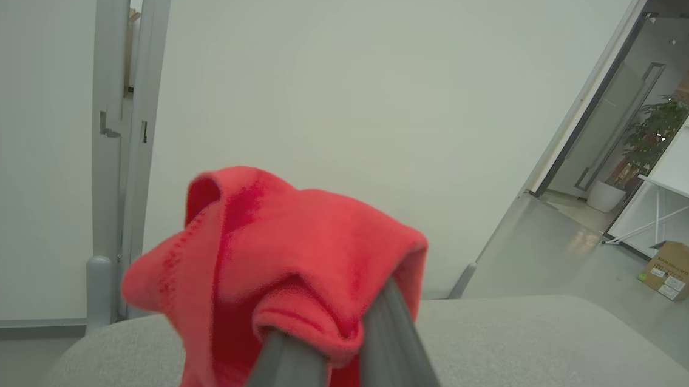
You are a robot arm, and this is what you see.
Prompt: Depth of the spot at (399, 153) from the viewer?
Response: 26.9 in.

Prompt: Which has more distance from the camera: the spot at (406, 45) or the spot at (600, 269)?
Response: The spot at (600, 269).

Prompt: Along the optical axis, what's the offset from the spot at (568, 260) to the spot at (546, 213)?
Response: 36.5 in.

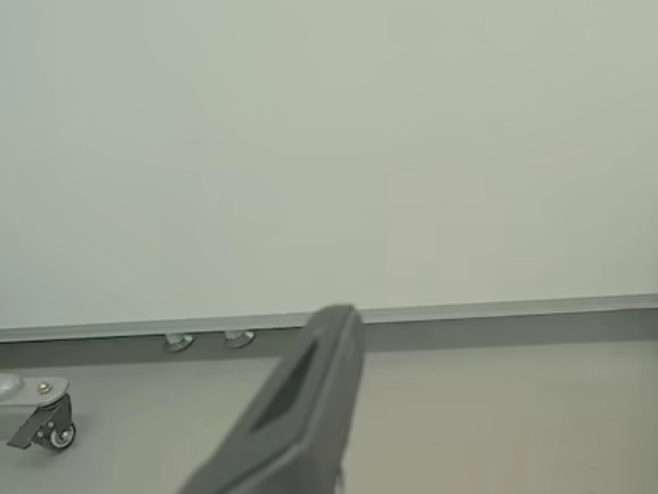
Prompt: Depth of the spot at (397, 422) from the viewer?
Response: 33.8 in.

Prompt: Which has more distance from the camera: the spot at (572, 61) or the spot at (271, 275)?
Response: The spot at (271, 275).

Prompt: Along the optical axis, what's the offset from the spot at (335, 432) to the spot at (160, 347)?
Response: 40.2 in.

